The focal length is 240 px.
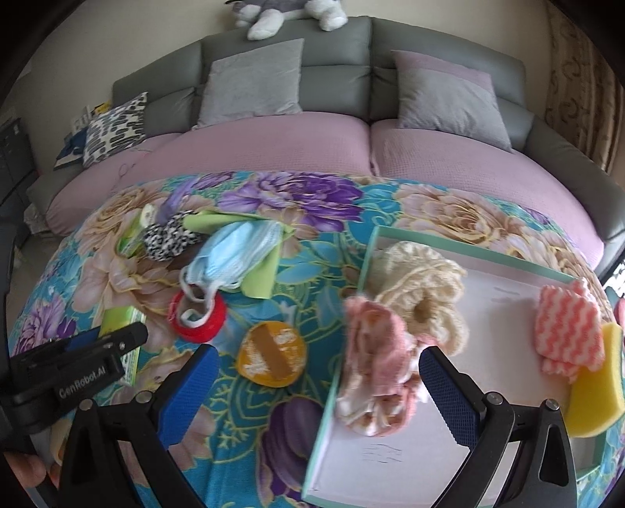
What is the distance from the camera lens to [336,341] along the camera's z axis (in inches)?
7.29

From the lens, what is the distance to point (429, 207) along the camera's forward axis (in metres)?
0.296

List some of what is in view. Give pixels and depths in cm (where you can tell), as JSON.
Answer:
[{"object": "shallow box", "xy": [468, 254], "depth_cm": 21.0}, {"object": "yellow sponge", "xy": [597, 386]}]

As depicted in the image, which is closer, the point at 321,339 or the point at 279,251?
the point at 321,339

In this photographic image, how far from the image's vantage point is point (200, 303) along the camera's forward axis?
19.8cm

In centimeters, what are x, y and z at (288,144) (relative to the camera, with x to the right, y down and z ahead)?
(-6.2, -28.8, 46.8)

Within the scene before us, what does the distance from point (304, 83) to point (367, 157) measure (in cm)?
50.7

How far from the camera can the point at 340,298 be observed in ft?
0.690

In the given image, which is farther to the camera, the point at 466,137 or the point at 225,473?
the point at 466,137

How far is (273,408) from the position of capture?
153 millimetres

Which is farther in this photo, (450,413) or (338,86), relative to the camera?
(338,86)

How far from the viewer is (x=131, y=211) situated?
325mm

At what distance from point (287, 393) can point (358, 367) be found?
2.34 inches

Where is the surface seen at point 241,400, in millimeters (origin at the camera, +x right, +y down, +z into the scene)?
(-56, 93, 157)

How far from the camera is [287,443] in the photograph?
0.137 meters

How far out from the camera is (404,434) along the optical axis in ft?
0.436

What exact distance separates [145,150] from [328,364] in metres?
1.048

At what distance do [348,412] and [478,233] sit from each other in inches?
10.72
